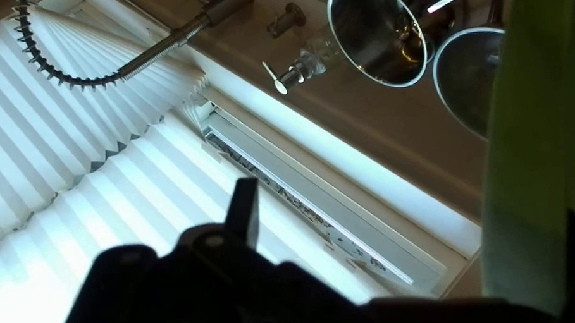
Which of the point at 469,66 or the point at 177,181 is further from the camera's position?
the point at 177,181

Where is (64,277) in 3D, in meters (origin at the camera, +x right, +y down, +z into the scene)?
(-0.389, 0.201, 0.823)

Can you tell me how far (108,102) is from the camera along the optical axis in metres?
1.049

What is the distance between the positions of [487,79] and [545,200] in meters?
0.549

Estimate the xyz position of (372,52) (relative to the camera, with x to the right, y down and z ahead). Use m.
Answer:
(0.126, -0.162, 0.679)

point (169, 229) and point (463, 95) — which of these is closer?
point (463, 95)

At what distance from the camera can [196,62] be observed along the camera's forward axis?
41.26 inches

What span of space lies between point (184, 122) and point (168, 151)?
75mm

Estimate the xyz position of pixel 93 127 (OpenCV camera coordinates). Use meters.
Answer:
(-0.422, -0.075, 1.012)

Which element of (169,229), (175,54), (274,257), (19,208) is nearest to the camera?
(274,257)

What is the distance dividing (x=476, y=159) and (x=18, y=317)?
0.795 meters

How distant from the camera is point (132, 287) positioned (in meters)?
0.098

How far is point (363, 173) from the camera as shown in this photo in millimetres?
789

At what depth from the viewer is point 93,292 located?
0.318ft

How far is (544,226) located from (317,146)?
730 mm

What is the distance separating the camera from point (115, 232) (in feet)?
2.819

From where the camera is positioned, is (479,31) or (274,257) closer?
(479,31)

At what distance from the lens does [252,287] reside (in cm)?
9.2

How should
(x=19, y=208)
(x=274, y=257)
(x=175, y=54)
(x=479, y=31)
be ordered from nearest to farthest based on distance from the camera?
(x=479, y=31) < (x=274, y=257) < (x=19, y=208) < (x=175, y=54)

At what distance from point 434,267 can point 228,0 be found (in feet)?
2.227

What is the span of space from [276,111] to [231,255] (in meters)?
0.797

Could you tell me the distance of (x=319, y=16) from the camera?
2.910 ft

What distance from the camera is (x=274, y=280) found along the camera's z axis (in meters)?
0.094
